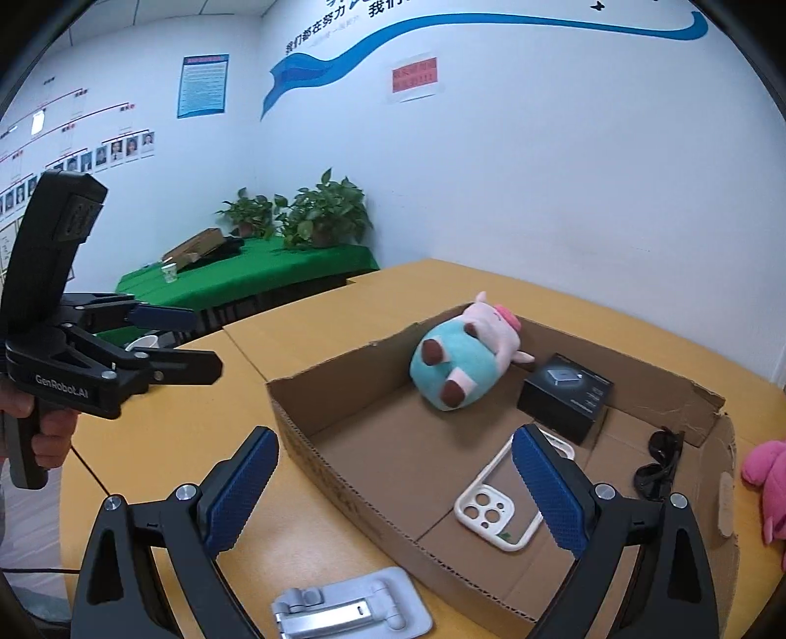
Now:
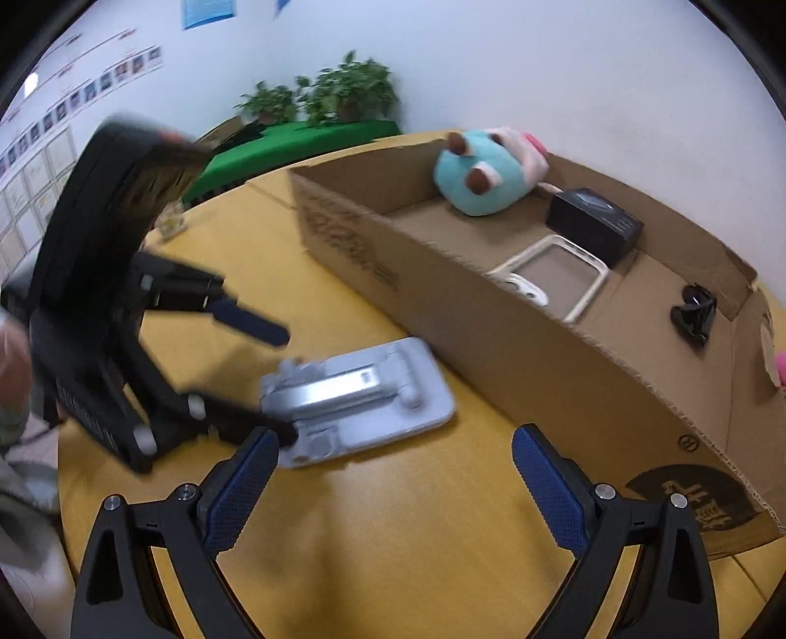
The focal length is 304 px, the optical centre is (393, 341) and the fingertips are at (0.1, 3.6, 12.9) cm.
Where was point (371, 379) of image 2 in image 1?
[364, 611]
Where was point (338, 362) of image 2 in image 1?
[335, 592]
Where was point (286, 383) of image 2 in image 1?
[293, 609]
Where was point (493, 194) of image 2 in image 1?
[467, 399]
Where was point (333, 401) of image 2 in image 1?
[335, 627]
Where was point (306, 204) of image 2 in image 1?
[286, 429]
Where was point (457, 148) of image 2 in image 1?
[434, 359]
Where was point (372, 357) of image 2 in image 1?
[362, 590]
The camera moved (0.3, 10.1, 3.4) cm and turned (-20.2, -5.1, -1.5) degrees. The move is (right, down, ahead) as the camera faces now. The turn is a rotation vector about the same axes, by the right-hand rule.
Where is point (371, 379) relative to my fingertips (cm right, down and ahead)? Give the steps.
Match in image 1: (364, 611)
Lens distortion: too large to triangulate
Depth by eye ≈ 16.5 cm
Right of the camera = (x − centre x) × depth ÷ focal length = (371 − 393) × 16.5 ÷ 304 = -1.2 cm
Down from the camera = (y − centre y) × depth ÷ focal length = (379 − 341) × 16.5 ÷ 304 = 2.1 cm
Offset = (right, down, depth) − fingertips = (-1.2, 2.1, 16.5) − (0.1, 3.6, 12.9) = (-1.3, -1.5, 3.6) cm
Would the fingertips close on that exact spot? no
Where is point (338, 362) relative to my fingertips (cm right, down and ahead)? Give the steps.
Match in image 1: (335, 592)
Lens distortion: too large to triangulate
Depth by eye ≈ 18.5 cm
Right of the camera = (x − centre x) × depth ÷ focal length = (338 − 393) × 18.5 ÷ 304 = -3.3 cm
Down from the camera = (y − centre y) × depth ÷ focal length = (362 − 341) × 18.5 ÷ 304 = 1.3 cm
Offset = (right, down, depth) − fingertips = (-3.3, 1.3, 18.5) − (0.1, 3.6, 12.9) = (-3.4, -2.3, 5.6) cm
Would the fingertips close on that exact spot? no
